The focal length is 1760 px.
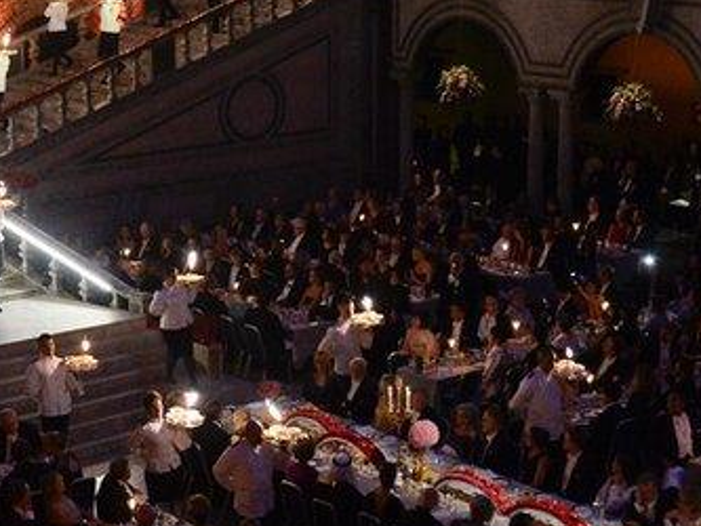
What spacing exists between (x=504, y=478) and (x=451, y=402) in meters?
3.13

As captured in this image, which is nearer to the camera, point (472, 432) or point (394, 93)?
point (472, 432)

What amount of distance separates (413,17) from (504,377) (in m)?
12.0

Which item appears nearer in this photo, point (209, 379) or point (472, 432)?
point (472, 432)

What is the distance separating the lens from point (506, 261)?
23.4m

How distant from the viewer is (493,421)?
16117mm

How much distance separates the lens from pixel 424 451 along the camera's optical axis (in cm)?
1553

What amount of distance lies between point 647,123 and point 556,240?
31.2 feet

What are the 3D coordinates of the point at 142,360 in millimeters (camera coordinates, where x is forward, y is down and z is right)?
(20928, 1164, -2479)

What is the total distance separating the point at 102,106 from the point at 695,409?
470 inches

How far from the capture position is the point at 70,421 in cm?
1918

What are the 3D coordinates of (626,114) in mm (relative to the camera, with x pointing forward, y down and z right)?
(26706, -2241, 4160)

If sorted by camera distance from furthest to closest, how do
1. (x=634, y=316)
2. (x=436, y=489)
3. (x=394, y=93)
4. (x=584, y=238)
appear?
(x=394, y=93) > (x=584, y=238) > (x=634, y=316) > (x=436, y=489)

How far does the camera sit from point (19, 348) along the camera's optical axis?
2007 centimetres

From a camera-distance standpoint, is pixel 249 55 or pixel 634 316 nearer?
pixel 634 316

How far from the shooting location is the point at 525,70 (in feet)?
90.3

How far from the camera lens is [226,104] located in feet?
89.5

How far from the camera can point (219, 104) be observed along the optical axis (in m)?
27.2

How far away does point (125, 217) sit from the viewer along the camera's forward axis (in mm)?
26260

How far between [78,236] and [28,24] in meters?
5.27

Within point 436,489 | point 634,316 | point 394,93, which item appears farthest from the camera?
point 394,93

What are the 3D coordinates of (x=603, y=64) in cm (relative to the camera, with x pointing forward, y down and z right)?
(3277, -369, 468)

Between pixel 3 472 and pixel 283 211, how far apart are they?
38.7ft
